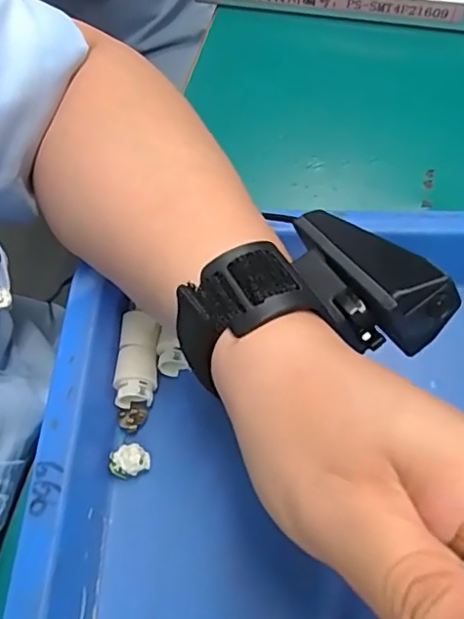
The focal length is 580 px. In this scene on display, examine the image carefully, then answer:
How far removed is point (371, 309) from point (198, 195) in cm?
8.3

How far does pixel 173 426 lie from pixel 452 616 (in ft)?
0.597

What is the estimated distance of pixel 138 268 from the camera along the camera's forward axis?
236 mm

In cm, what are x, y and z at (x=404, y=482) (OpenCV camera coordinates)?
(4.2, 4.1, 15.0)

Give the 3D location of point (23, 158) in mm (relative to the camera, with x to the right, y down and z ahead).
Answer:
(-102, -74, 270)

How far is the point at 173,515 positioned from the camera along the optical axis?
0.280 meters

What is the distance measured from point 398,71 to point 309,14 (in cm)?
9.5

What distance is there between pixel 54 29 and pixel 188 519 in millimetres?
247

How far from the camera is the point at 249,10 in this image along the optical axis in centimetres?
45.6

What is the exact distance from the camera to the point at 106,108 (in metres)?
0.267

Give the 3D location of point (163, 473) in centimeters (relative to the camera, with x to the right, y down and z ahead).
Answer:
(-3.3, 7.5, 28.6)

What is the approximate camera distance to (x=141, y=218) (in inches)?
8.92

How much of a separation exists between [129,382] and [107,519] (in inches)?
2.43

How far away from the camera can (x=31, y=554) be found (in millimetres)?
240

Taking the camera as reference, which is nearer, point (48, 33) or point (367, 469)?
point (367, 469)

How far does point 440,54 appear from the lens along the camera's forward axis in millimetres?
459

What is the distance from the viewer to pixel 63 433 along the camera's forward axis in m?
0.261

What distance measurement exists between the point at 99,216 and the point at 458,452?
0.562ft

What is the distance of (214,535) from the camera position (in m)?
0.276
